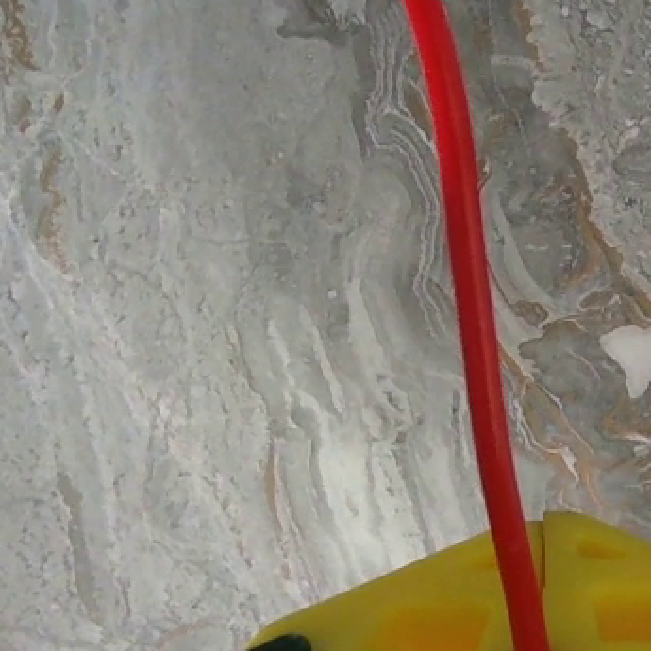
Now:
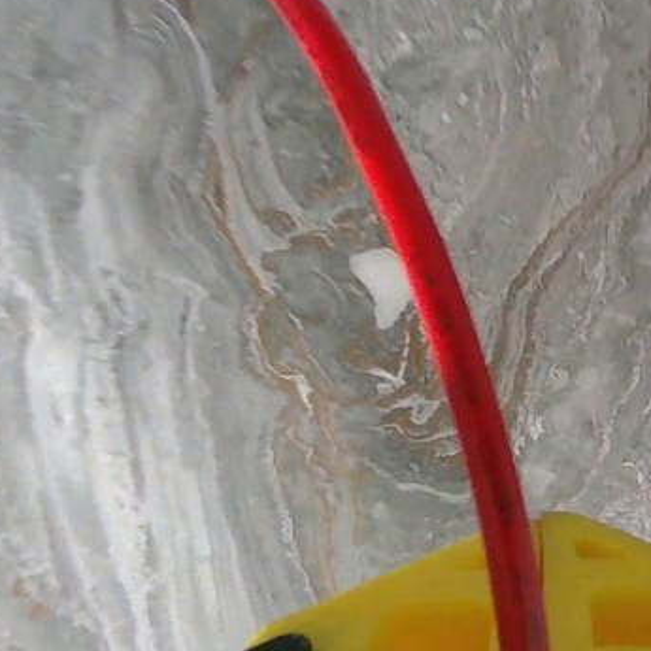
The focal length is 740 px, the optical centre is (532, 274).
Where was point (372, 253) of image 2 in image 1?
[619, 331]
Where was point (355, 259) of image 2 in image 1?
[604, 338]
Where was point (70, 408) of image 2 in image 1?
[363, 500]
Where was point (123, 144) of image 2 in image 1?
[381, 257]
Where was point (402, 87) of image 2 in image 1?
[633, 173]
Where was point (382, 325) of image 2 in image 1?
[633, 395]
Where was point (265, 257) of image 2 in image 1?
[522, 346]
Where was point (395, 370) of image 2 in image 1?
[648, 433]
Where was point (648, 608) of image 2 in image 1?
on the gripper
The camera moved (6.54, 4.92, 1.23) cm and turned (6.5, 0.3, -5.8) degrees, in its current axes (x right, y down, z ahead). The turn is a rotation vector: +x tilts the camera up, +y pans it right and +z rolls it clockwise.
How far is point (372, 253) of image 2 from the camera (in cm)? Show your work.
Match in image 1: (619, 331)
Lens distortion: small
Without the rotation = (619, 331) rotated by (-6.5, -0.3, 5.8) degrees = (606, 425)
Shift in x = 606 − 372 = 234 px
Pixels from centre = 606 − 532 = 74 px
Depth = (focal length × move right − pixels from centre × move ahead) ÷ shift = (740 × 6.54 − 74 × 1.23) ÷ 234 = (4839.6 − 91.02) ÷ 234 = 4748.58 ÷ 234 = 20.3 cm
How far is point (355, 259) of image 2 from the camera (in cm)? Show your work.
Match in image 1: (604, 338)
Lens distortion: small
Without the rotation = (604, 338) rotated by (-6.5, -0.3, 5.8) degrees = (590, 431)
Shift in x = 590 − 355 = 235 px
Pixels from centre = 590 − 532 = 58 px
Depth = (focal length × move right − pixels from centre × move ahead) ÷ shift = (740 × 6.54 − 58 × 1.23) ÷ 235 = (4839.6 − 71.34) ÷ 235 = 4768.26 ÷ 235 = 20.3 cm
